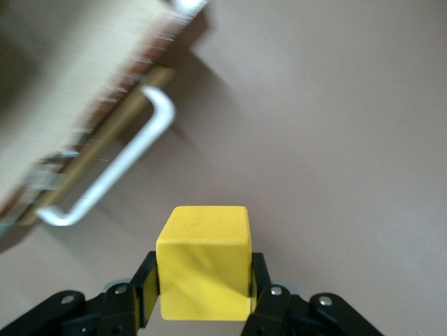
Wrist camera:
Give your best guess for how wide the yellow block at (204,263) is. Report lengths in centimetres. About 4.9 cm across.
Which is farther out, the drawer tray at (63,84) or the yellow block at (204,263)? The drawer tray is further away.
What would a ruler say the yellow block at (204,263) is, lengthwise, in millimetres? About 69 mm, I think.
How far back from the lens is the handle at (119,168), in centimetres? The depth is 23.2 cm.
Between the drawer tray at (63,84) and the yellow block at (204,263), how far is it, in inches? Somewhere around 9.7 in.
